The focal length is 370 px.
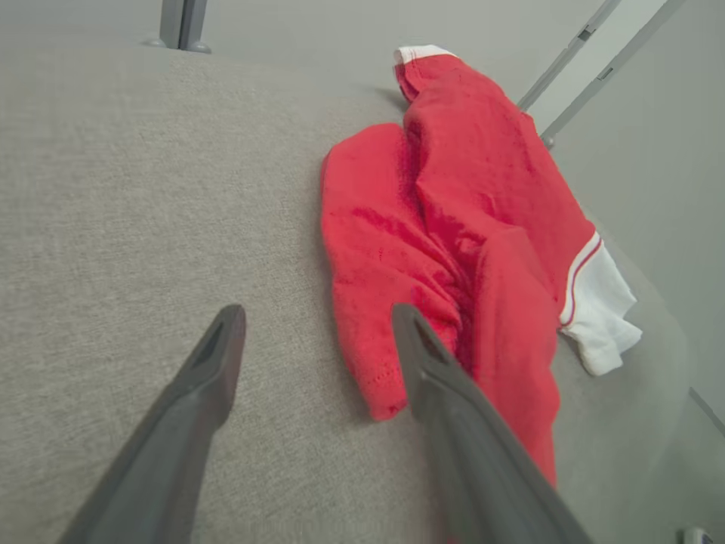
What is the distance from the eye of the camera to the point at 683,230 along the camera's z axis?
100.3 cm

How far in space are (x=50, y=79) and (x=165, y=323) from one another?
182mm

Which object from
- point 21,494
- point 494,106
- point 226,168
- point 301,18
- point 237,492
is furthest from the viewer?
point 301,18

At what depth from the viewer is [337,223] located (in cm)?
20.5

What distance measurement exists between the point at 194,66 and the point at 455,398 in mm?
324

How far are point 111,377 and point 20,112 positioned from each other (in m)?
0.159

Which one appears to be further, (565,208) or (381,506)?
(565,208)

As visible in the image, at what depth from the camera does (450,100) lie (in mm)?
296

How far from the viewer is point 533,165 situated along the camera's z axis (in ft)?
0.977

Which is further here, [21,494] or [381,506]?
[381,506]

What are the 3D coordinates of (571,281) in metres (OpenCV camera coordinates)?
(0.159, 0.008, 0.302)

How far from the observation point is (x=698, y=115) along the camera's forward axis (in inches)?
35.59

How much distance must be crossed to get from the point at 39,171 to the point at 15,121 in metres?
0.042

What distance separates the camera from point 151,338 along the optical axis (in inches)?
5.58

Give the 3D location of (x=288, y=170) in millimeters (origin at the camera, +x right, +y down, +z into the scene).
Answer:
(-49, -67, 245)

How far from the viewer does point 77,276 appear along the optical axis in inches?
5.49

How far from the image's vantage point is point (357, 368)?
16.0cm

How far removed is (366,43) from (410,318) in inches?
30.63

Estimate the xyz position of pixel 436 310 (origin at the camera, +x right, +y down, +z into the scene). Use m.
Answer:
(0.036, 0.019, 0.187)

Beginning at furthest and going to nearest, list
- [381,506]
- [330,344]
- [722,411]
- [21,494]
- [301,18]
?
[722,411] > [301,18] > [330,344] > [381,506] > [21,494]

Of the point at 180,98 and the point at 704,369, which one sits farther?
the point at 704,369

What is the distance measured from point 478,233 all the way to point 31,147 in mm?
242

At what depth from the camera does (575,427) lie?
0.849ft
